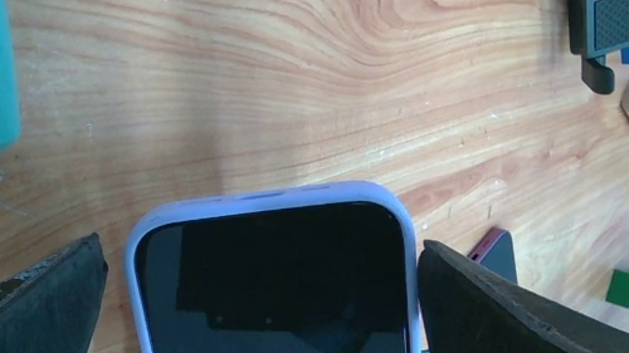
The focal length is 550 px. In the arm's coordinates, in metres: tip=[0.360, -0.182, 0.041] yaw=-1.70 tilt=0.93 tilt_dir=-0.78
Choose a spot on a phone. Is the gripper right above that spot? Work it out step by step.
Phone: pixel (272, 271)
Spot straight below the gripper: (260, 249)
Offset right in the image: about -0.003 m
Offset up in the image: about -0.003 m
Image right, in the arm's axes = (cos(yaw), sin(yaw)) = (cos(-1.70), sin(-1.70)) = (-0.129, -0.992)
Image up, in the arm's axes = (-sin(yaw), cos(yaw)) = (0.992, -0.129)
Move = offset right * image right + offset up * image up = -0.003 * (-0.129, -0.992) + (-0.003) * (0.992, -0.129) = (-0.003, 0.003) m
Target = tip + move = (0.360, -0.182) + (-0.003, 0.003) = (0.357, -0.179) m
Length of the move = sqrt((-0.003)^2 + 0.003^2) = 0.004 m
Lined up (within 0.02 m)? 0.004 < 0.02, so yes
